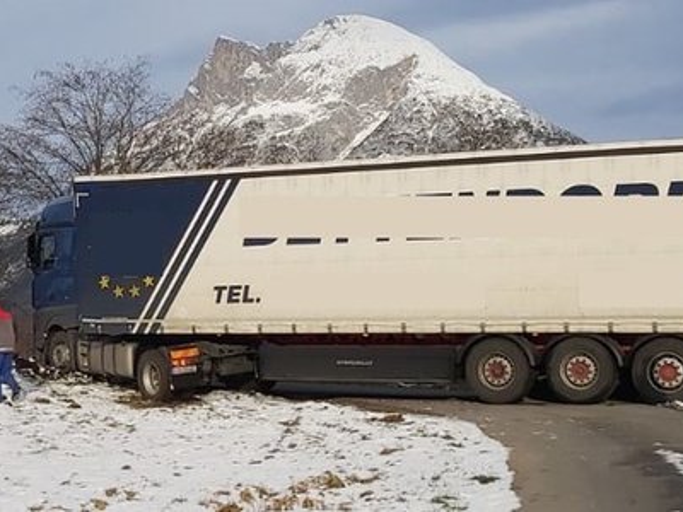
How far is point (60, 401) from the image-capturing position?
1927 cm

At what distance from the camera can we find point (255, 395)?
20.6 m

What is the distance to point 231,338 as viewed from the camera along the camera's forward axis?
20.2m

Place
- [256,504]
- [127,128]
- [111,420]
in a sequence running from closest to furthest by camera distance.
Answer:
1. [256,504]
2. [111,420]
3. [127,128]

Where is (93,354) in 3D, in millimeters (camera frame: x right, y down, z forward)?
(-3470, 1373, 21051)

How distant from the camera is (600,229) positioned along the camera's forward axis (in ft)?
58.7

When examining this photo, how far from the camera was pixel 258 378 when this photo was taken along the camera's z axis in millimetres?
20343

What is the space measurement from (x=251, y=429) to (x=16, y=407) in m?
3.73

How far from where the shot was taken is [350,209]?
1909cm

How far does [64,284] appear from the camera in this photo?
21.5 metres

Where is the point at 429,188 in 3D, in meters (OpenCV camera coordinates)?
(1.06, -0.82, 18.69)

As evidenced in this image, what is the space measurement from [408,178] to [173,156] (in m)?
26.9

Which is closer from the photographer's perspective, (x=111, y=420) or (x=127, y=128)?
(x=111, y=420)

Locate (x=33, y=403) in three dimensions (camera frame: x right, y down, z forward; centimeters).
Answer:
(-388, 186, 1893)

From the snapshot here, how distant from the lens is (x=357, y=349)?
63.7ft

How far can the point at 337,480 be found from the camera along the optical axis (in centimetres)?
1149

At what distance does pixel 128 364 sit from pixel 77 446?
521cm

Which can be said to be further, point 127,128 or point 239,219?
point 127,128

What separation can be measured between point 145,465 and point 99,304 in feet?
24.5

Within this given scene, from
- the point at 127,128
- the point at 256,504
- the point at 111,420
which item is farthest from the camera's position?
the point at 127,128

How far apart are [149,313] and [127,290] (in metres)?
0.46

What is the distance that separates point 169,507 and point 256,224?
30.4 feet
